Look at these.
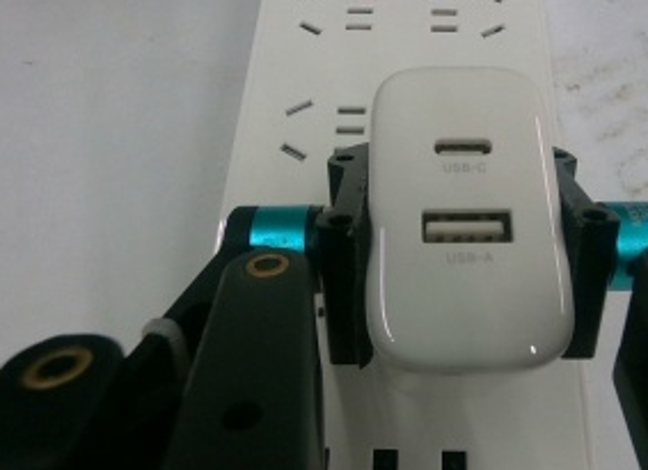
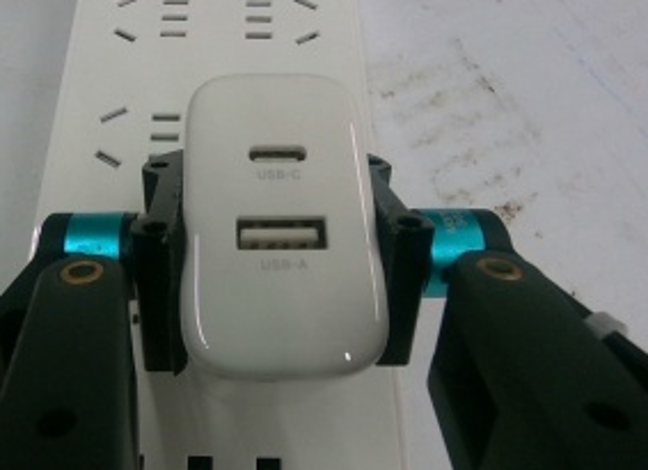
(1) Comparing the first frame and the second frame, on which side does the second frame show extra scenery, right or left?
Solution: right
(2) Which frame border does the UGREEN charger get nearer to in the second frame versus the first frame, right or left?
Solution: left
